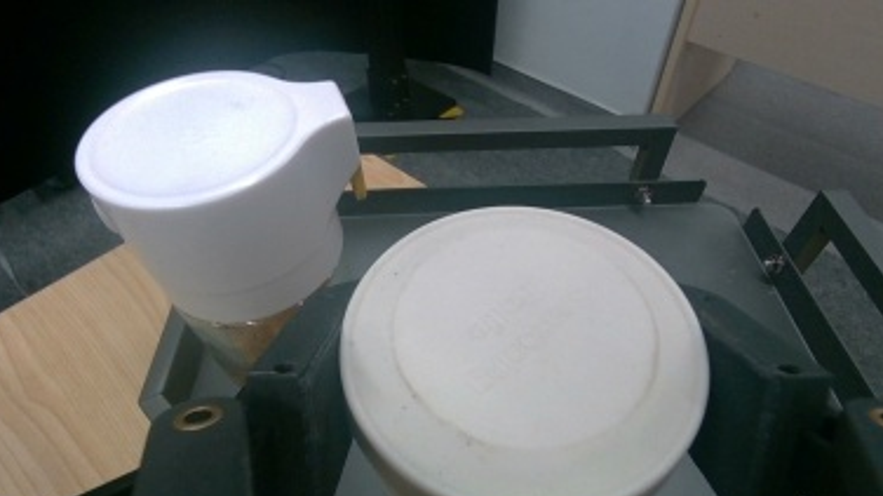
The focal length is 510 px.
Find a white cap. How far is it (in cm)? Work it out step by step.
Position in the image: (527, 358)
Opposite edges: (372, 462), (675, 282)
Apparent span = sqrt((675 - 372)^2 + (462 - 282)^2) = 352 px
Physical span: about 5.8 cm
Depth = focal length * physical span / apparent span = 510 * 5.8 / 352 = 8.4 cm
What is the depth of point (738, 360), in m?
0.075
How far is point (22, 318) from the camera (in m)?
0.426
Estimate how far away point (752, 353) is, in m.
0.074
